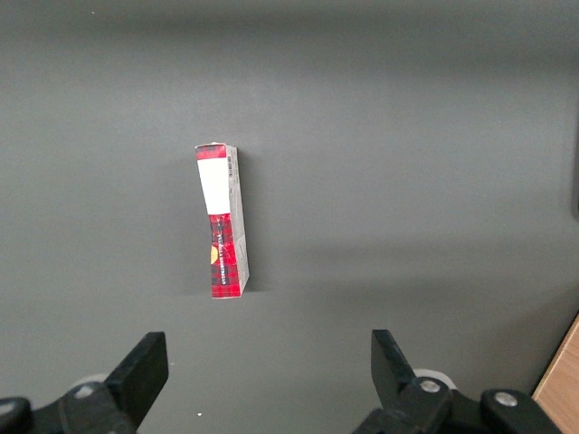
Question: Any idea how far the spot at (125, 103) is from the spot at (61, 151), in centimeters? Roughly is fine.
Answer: 12 centimeters

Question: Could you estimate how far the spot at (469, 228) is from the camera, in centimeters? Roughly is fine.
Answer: 54 centimeters

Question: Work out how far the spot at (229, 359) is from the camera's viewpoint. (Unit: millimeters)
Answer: 579 millimeters

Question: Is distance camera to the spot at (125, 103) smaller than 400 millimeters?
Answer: no

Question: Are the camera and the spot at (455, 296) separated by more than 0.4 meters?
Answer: yes

